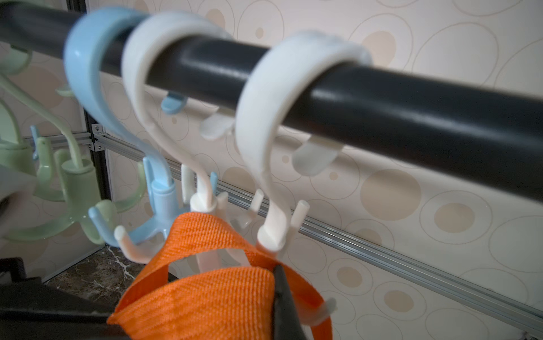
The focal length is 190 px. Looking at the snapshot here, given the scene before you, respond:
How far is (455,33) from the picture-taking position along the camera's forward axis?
0.284 meters

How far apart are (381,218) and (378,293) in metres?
0.190

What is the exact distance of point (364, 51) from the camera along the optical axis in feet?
0.205

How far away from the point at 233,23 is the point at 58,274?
36.08 inches

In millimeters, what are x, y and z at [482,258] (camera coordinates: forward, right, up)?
(351, 394, -155)

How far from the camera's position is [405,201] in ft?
1.221

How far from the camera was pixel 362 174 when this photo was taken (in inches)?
15.27

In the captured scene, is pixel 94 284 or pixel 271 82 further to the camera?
pixel 94 284

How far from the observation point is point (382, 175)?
1.228 feet

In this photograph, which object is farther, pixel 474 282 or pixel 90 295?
pixel 90 295

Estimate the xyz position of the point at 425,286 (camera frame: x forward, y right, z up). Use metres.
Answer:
(0.380, 0.311, -0.221)

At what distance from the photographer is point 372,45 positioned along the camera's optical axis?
0.323m

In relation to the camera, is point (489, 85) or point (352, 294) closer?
point (489, 85)

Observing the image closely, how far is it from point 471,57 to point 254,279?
0.424 metres

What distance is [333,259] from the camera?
47.1 centimetres

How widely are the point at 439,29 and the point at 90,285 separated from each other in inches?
42.42

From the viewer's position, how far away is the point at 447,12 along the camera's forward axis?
0.280 meters

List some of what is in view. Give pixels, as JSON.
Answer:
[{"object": "blue hook", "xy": [161, 191]}, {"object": "white hook", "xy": [206, 203]}, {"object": "rail", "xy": [382, 97]}]
